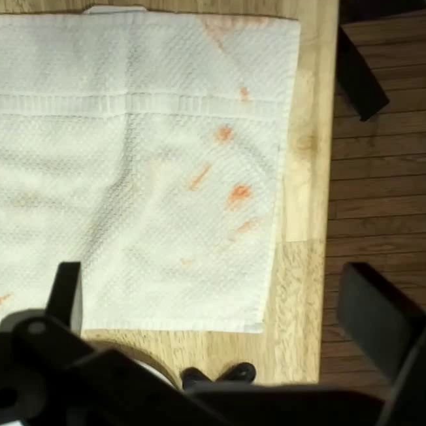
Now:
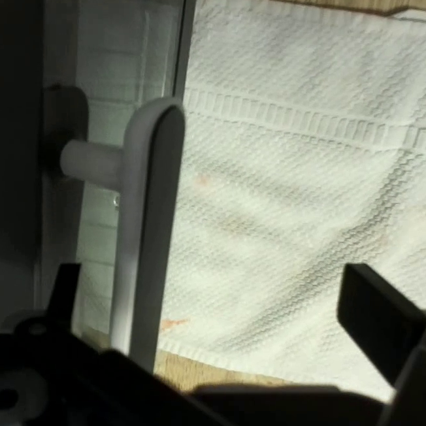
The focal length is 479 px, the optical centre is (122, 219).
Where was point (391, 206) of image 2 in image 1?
[131, 159]
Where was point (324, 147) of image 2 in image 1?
[69, 122]
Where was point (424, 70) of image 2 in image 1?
[121, 49]
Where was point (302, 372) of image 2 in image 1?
[118, 318]
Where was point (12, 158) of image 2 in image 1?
out of view
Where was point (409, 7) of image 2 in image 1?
[94, 4]
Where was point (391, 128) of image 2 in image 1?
[111, 97]
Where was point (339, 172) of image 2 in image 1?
[87, 140]
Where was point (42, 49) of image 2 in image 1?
out of view
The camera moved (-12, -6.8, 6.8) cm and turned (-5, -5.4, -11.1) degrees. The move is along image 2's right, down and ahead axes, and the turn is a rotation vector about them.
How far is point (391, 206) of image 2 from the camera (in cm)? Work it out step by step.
In image 1: (131, 159)
Lens distortion: small
Corrected for the turn = (131, 159) rotated by (5, 5.4, 11.1) degrees = (192, 123)
Parallax in x = 192 - 391 = -199 px
Pixels from centre = 192 - 122 = 70 px
Depth = (focal length * move right - pixels from centre * move ahead) / parallax = (479 * (-12) - 70 * 6.8) / (-199) = (-5748 - 476) / (-199) = -6224 / (-199) = 31.3 cm
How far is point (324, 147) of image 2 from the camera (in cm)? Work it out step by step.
In image 1: (69, 122)
Lens distortion: small
Corrected for the turn = (69, 122) rotated by (5, 5.4, 11.1) degrees = (138, 74)
Parallax in x = 138 - 324 = -186 px
Pixels from centre = 138 - 122 = 16 px
Depth = (focal length * move right - pixels from centre * move ahead) / parallax = (479 * (-12) - 16 * 6.8) / (-186) = (-5748 - 108.8) / (-186) = -5856.8 / (-186) = 31.5 cm
